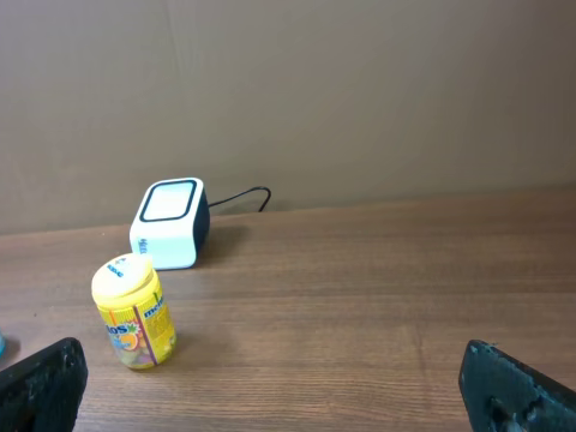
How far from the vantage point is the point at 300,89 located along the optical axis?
57.0cm

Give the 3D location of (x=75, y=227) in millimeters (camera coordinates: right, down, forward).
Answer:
(-404, 22, 719)

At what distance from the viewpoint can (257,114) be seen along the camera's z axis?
23.35 inches

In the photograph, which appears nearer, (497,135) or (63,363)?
(63,363)

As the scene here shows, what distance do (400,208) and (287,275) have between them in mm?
224

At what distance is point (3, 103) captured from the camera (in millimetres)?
621

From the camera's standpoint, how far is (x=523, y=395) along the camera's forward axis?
73 millimetres

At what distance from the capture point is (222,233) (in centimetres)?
59.3

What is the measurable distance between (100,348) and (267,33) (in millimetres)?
449

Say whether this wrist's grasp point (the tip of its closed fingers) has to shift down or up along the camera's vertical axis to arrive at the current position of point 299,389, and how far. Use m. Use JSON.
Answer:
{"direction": "down", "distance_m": 0.106}

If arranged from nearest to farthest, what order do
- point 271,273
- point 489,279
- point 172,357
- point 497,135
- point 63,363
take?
point 63,363 → point 172,357 → point 489,279 → point 271,273 → point 497,135

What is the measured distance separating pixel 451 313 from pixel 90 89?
59.4 centimetres

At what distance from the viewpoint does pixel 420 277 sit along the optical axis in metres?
0.428

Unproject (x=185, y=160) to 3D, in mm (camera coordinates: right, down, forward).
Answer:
(-170, -92, 637)

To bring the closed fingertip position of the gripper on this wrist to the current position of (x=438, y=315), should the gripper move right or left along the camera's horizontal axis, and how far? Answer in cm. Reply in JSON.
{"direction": "right", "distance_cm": 14.6}

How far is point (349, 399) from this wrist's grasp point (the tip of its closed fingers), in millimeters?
238

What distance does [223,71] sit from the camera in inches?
22.38

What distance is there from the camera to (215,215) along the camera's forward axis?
67.7 cm

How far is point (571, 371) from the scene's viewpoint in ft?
0.982

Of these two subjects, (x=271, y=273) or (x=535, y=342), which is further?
(x=271, y=273)

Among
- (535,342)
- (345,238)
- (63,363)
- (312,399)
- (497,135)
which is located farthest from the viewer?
(497,135)

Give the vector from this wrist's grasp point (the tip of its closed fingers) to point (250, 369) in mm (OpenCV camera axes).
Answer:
(-30, 100, 247)

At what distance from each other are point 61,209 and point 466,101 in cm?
70.1

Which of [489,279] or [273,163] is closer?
[489,279]

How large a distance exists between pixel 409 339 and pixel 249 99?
0.405 meters

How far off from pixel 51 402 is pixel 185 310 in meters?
0.364

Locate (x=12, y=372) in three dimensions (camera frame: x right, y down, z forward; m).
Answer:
(-0.052, 0.030, 0.071)
